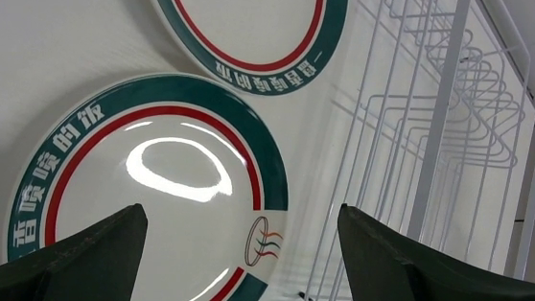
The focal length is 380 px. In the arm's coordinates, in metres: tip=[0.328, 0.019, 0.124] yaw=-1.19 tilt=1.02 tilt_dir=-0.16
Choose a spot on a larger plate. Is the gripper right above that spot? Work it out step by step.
Larger plate: at (174, 145)
Where the gripper would land: (126, 189)
Offset right in the picture ~ 0.034 m
Offset up in the picture ~ 0.028 m
Picture right, in the arm's axes = (cos(yaw), sin(yaw)) = (cos(-1.19), sin(-1.19)) = (0.372, -0.928)
Picture up, in the arm's axes = (-sin(yaw), cos(yaw)) = (0.928, 0.372)
Move = offset right * picture right + offset up * picture up = 0.034 * (0.372, -0.928) + 0.028 * (0.928, 0.372) = (0.039, -0.021) m
New position = tip + move = (0.328, 0.019) + (0.039, -0.021) = (0.367, -0.002) m
Distance to move = sqrt(0.039**2 + (-0.021)**2) = 0.044 m
Lined up (within 0.02 m)? 0.044 >= 0.02, so no
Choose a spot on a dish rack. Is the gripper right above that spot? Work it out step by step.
Dish rack: at (443, 114)
Where the gripper would land: (126, 189)
Offset right in the picture ~ 0.197 m
Offset up in the picture ~ 0.049 m
Picture right, in the arm's axes = (cos(yaw), sin(yaw)) = (cos(-1.19), sin(-1.19)) = (0.372, -0.928)
Picture up, in the arm's axes = (-sin(yaw), cos(yaw)) = (0.928, 0.372)
Move = offset right * picture right + offset up * picture up = 0.197 * (0.372, -0.928) + 0.049 * (0.928, 0.372) = (0.119, -0.165) m
New position = tip + move = (0.328, 0.019) + (0.119, -0.165) = (0.447, -0.146) m
Distance to move = sqrt(0.119**2 + (-0.165)**2) = 0.203 m
Lined up (within 0.02 m)? 0.203 >= 0.02, so no
